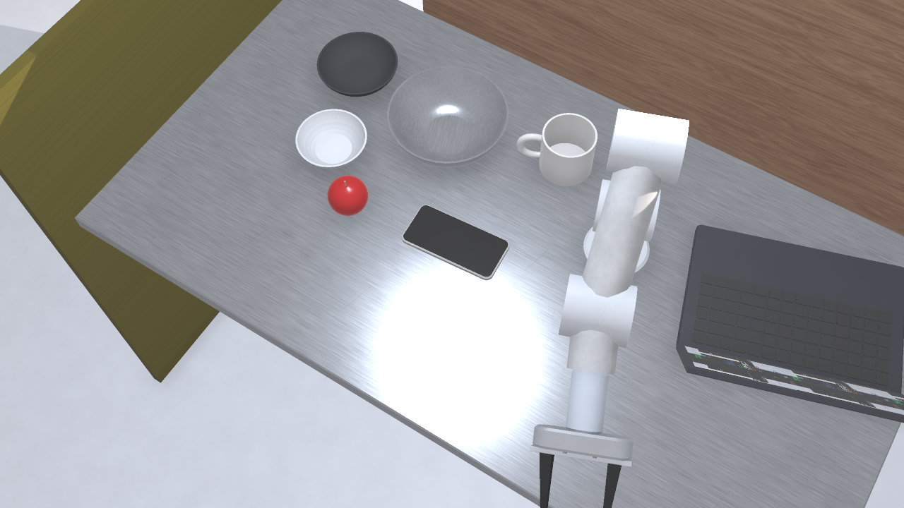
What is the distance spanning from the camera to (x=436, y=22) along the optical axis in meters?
1.654

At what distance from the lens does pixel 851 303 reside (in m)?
1.368

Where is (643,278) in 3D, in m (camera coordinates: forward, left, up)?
(1.407, -0.276, -0.035)

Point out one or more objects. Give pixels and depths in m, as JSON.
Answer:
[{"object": "mug", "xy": [566, 142], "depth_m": 1.519}, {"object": "bowl", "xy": [357, 63], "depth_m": 1.608}]

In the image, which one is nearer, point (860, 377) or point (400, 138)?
point (860, 377)

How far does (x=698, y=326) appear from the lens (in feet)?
4.442

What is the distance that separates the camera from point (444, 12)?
7.189 feet

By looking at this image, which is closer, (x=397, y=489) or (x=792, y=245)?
(x=792, y=245)

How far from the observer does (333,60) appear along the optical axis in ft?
5.256

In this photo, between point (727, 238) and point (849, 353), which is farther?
point (727, 238)

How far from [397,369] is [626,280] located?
15.37 inches

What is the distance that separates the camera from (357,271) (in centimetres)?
142.1

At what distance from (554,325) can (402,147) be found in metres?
0.351

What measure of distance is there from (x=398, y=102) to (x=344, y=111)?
8.6 centimetres

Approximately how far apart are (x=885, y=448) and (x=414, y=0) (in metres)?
1.899

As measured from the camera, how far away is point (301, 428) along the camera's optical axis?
7.036 feet

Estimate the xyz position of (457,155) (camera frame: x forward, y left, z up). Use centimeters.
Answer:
(151.3, -0.8, 15.3)

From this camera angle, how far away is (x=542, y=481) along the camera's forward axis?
1.114 m
